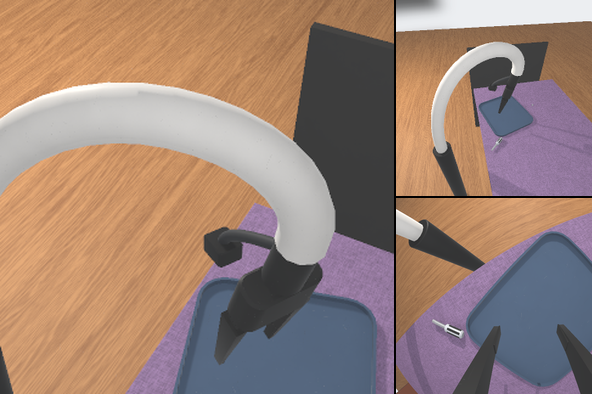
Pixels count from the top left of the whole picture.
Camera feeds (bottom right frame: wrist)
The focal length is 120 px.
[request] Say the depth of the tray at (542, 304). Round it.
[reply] 21 centimetres
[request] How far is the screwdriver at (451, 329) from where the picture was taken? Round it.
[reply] 24 centimetres
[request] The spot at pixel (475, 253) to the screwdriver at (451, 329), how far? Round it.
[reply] 89 centimetres
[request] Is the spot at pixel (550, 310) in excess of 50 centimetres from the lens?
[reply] nope
